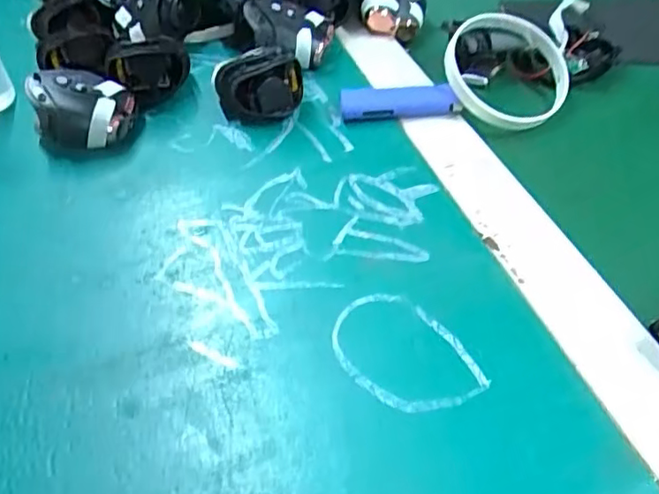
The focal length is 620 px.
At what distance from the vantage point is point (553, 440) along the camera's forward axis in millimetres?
236

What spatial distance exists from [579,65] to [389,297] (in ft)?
0.85

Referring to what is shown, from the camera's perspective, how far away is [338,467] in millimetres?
233

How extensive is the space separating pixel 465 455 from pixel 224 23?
379 mm

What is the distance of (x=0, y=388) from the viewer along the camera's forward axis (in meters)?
0.27

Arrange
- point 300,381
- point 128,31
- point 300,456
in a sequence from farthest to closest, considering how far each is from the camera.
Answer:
point 128,31 → point 300,381 → point 300,456

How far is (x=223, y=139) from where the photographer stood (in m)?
0.39

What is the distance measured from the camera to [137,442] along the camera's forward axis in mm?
247

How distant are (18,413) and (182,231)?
0.12 metres

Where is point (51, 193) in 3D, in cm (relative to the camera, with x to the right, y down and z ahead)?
(-16.5, -3.2, 36.9)

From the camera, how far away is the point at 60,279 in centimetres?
31.2

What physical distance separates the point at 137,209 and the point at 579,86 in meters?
0.30

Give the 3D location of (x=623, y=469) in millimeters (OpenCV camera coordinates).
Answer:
(107, 81, 226)

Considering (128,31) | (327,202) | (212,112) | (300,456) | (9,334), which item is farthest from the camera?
(128,31)

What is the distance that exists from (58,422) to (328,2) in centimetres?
36.6

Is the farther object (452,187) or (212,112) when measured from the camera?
(212,112)

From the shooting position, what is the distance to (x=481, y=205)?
334mm

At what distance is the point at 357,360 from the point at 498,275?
0.08 metres

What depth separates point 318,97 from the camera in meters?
0.42

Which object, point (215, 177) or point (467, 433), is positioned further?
point (215, 177)

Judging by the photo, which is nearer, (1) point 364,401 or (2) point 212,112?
(1) point 364,401

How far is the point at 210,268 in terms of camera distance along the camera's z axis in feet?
1.01

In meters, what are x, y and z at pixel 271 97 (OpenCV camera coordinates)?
(-0.037, -0.096, 0.398)
